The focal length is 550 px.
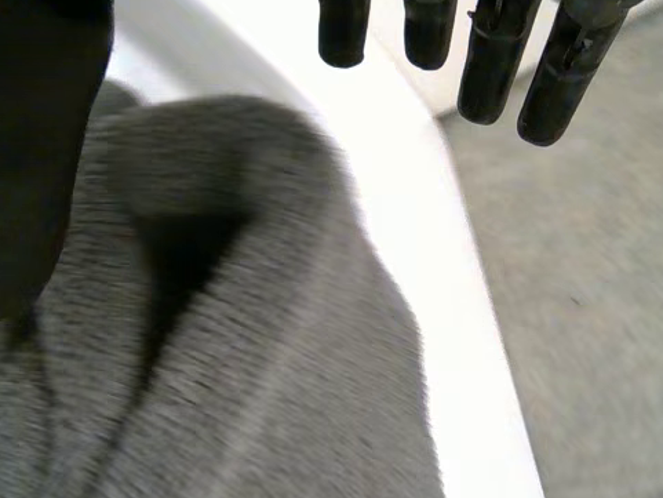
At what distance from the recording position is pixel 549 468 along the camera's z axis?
2.024ft

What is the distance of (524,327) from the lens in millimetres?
690

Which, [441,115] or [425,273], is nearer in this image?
[425,273]

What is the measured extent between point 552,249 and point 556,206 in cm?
6.1

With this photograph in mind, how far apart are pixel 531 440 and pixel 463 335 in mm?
170

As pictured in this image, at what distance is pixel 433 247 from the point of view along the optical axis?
61.4 centimetres

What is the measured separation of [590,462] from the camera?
23.49 inches

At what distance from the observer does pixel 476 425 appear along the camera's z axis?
0.51 m

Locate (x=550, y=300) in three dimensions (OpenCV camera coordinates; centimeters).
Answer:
(27.5, 6.4, 68.5)

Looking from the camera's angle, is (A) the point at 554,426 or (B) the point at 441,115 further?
(B) the point at 441,115

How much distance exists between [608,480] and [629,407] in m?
0.08

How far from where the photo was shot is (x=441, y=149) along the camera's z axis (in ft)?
2.68

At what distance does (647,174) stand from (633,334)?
20.2 centimetres

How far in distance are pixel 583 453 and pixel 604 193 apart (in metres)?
0.32

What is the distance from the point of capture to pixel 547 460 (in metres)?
0.62

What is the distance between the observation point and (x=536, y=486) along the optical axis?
23.46 inches

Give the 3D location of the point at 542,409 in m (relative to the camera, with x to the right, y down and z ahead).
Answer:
(0.250, 0.190, 0.644)

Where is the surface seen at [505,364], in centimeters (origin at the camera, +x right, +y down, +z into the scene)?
(21.4, 14.3, 67.2)

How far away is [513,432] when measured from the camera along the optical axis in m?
0.60

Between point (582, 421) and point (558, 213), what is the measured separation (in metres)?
0.26
